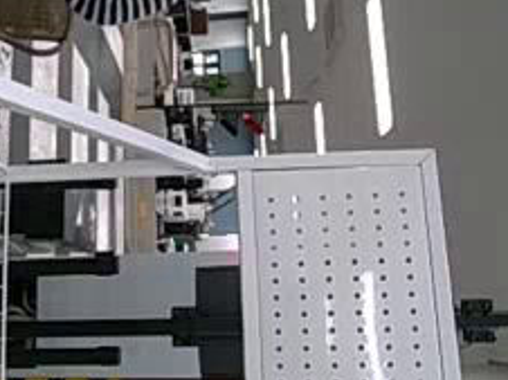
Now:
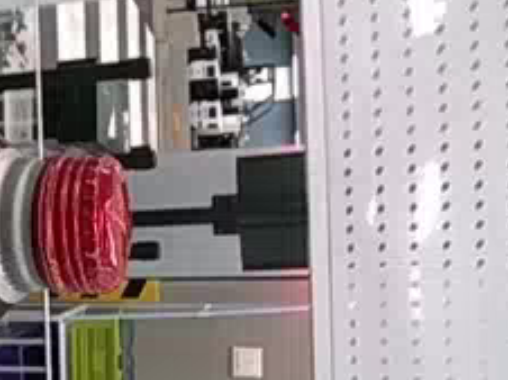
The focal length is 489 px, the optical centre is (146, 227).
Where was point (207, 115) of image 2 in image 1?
[173, 204]
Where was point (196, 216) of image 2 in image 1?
[156, 328]
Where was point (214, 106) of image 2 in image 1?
[180, 195]
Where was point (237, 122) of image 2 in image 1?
[201, 210]
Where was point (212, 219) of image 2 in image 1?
[171, 331]
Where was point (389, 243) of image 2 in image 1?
out of view
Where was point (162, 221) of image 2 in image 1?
[126, 331]
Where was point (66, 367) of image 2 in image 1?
out of view
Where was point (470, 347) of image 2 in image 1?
out of view
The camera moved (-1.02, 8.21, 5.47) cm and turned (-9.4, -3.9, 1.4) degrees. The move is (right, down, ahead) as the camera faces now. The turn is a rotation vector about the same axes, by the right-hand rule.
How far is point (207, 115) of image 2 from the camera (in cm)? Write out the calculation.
Same point in image 1: (173, 204)
Lens distortion: small
Without the rotation = (173, 204) rotated by (9.4, 3.9, -1.4) degrees = (206, 121)
Parallax in y = 121 - 115 = 6 px, too small to triangulate
Depth by eye ≈ 901.4 cm
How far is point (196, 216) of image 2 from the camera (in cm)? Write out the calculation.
Same point in image 1: (156, 328)
Lens distortion: small
Without the rotation = (156, 328) rotated by (9.4, 3.9, -1.4) degrees = (190, 246)
Parallax in y = 246 - 216 = 30 px
Pixels from centre = 246 - 227 = 19 px
Depth = (focal length × move down - pixels from centre × move ahead) / parallax = (489 × 8.21 - 19 × 5.47) / 30 = (4014.69 - 103.93) / 30 = 3910.76 / 30 = 130.4 cm
